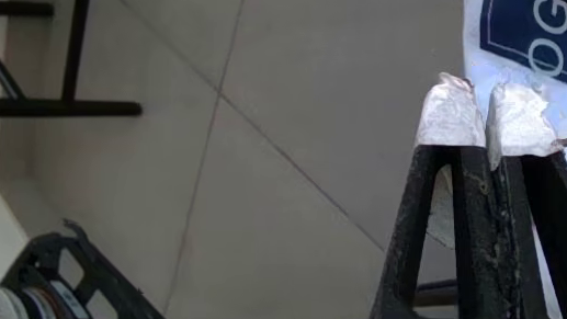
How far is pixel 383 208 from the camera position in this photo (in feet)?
3.00

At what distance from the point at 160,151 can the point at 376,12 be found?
2.184ft

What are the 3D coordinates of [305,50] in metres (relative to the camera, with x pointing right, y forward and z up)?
(0.032, 0.980, 0.148)

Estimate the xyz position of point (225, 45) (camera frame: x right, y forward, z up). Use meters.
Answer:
(-0.084, 1.140, 0.178)

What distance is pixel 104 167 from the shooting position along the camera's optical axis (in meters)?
1.65

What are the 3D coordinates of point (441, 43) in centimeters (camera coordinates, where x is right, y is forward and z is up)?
(17.6, 78.2, 13.0)

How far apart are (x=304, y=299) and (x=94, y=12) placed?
2.475ft

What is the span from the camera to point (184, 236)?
1.41 metres

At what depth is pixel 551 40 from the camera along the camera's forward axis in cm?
26.5

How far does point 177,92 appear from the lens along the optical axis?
4.259 feet

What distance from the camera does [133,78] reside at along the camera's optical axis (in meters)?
1.43

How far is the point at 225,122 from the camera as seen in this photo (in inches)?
46.79

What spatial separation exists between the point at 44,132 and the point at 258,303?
92.6 centimetres

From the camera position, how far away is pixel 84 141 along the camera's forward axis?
170.7 cm

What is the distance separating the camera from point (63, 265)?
2.043 ft
